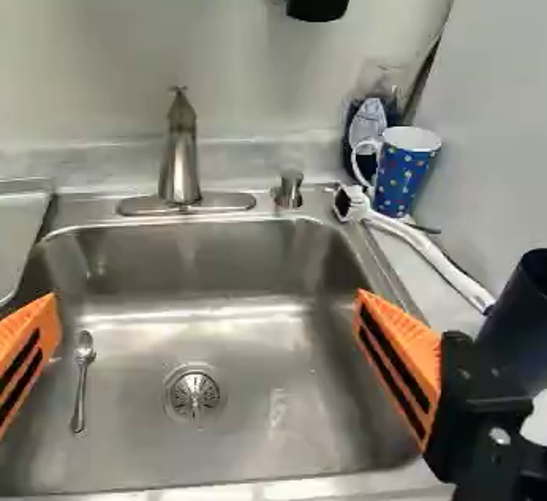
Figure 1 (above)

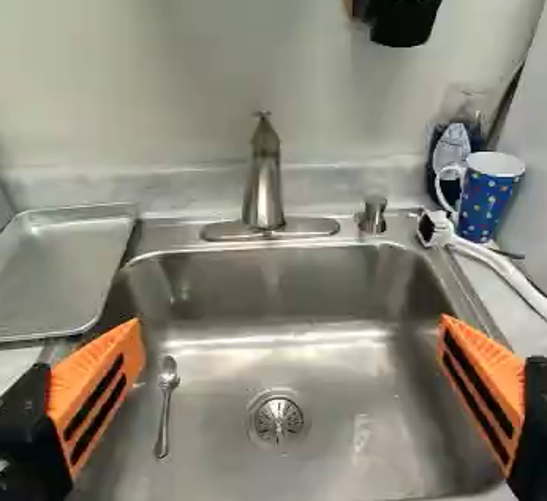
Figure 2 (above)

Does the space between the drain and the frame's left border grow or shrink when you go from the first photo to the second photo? grow
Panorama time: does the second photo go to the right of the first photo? no
